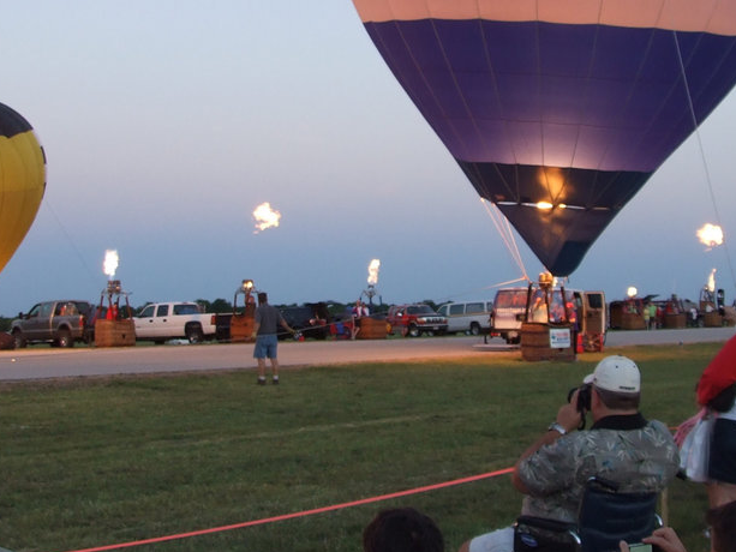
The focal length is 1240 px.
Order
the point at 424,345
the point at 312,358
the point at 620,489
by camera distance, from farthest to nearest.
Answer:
1. the point at 424,345
2. the point at 312,358
3. the point at 620,489

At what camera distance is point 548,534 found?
4.96m

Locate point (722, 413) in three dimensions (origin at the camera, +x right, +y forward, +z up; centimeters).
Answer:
(190, 661, -74)

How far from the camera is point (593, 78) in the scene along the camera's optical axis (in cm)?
1958

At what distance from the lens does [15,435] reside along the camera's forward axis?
41.7ft

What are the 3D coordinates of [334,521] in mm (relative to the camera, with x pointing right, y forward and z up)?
(-207, 7890, -1536)

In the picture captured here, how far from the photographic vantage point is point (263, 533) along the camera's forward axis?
7.56 metres

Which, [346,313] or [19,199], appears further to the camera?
[346,313]

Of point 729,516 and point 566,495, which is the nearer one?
point 729,516

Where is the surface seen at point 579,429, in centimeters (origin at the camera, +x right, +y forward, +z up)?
(99, 581, -72)

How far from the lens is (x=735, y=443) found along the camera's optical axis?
653 centimetres

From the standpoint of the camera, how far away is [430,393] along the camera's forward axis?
17.2 meters

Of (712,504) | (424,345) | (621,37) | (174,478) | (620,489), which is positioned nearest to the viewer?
(620,489)

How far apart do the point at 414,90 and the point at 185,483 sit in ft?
42.4

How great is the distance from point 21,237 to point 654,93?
2546 centimetres

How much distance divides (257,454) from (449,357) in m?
15.1

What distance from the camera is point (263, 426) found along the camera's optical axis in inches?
522

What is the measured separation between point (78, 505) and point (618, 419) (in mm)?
4614

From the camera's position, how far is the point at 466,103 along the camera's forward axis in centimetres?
2056

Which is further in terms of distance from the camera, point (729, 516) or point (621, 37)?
point (621, 37)

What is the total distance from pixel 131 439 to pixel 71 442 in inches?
22.0

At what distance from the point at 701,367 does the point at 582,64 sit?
6185mm

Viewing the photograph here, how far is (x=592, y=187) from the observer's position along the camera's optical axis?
2128cm
